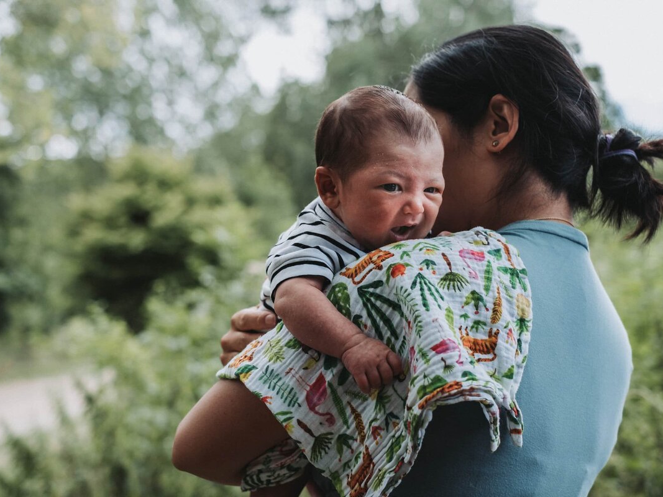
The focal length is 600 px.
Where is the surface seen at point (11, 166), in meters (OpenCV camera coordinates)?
(-5.83, -1.50, 10.96)

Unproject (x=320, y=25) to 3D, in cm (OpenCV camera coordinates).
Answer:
(-19, -411, 1111)

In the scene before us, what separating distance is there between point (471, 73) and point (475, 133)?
11 cm

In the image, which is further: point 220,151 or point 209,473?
point 220,151

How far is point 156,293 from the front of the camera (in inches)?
355

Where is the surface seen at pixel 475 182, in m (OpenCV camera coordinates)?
(0.28, -0.13, 1.16)

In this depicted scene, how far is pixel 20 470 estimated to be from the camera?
3.05 metres

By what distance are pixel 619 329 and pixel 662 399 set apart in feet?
6.18

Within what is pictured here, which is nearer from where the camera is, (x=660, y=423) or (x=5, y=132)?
(x=660, y=423)

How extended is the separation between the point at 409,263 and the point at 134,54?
13407mm

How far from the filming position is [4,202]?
36.5 ft

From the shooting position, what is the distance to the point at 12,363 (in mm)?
11907

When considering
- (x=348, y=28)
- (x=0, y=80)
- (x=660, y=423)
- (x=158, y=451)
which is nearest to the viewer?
(x=660, y=423)

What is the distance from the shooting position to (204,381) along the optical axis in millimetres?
3132

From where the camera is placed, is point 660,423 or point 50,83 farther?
point 50,83

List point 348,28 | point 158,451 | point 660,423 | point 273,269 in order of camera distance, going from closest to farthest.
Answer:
point 273,269 < point 660,423 < point 158,451 < point 348,28

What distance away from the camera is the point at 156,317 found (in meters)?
4.65

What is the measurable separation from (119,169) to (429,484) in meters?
9.74

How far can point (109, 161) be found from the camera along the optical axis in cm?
1161

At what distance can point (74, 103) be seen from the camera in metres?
12.3

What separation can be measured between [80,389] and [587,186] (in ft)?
8.75

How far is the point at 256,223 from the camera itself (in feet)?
39.6

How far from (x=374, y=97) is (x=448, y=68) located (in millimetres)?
233
